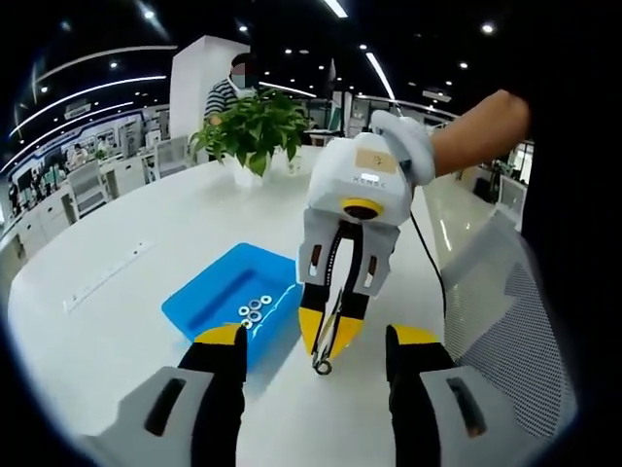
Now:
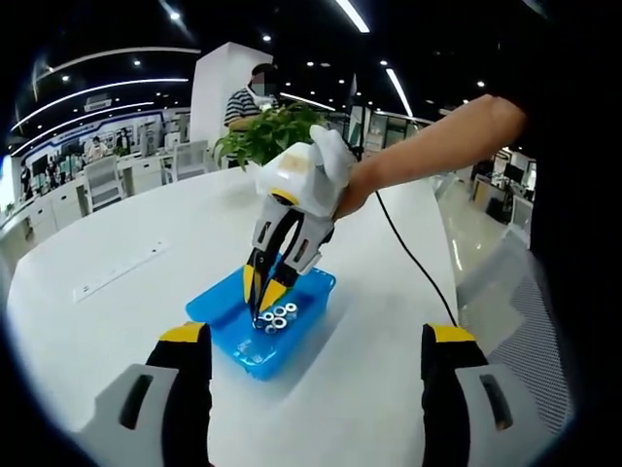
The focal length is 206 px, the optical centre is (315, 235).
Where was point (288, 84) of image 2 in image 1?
[267, 73]
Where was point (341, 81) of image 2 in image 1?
[321, 67]
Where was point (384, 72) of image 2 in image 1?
[364, 56]
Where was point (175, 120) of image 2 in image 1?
[155, 118]
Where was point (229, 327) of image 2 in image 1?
[208, 323]
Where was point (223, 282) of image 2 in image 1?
[197, 278]
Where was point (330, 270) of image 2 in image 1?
hidden
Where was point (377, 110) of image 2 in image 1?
[359, 94]
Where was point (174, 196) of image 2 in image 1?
[157, 194]
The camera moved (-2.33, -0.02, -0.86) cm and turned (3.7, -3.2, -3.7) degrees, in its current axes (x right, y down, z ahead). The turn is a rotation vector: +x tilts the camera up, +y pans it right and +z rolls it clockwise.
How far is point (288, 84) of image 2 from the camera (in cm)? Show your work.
Same point in image 1: (267, 73)
Lens distortion: too large to triangulate
Depth: about 405.0 cm
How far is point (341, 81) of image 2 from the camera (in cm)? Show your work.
Same point in image 1: (321, 67)
Lens distortion: too large to triangulate
Depth: about 390.6 cm
